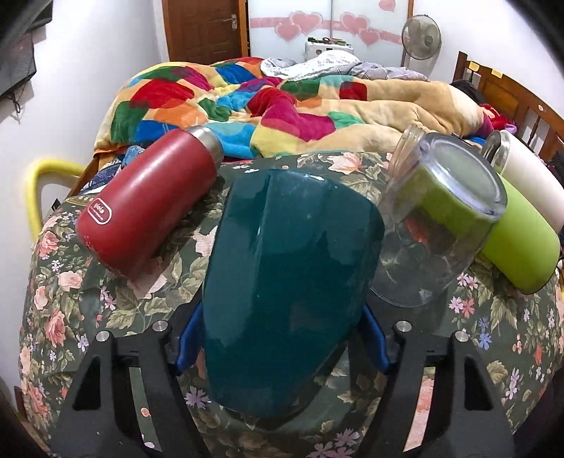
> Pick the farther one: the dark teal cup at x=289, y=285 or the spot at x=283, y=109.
The spot at x=283, y=109
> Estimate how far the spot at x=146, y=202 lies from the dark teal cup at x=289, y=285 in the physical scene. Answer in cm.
About 10.4 centimeters
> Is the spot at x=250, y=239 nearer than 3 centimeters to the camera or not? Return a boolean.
False
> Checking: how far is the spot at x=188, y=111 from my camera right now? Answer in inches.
About 15.8 inches
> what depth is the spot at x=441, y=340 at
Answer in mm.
About 62 millimeters
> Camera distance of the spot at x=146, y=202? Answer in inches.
About 4.5 inches
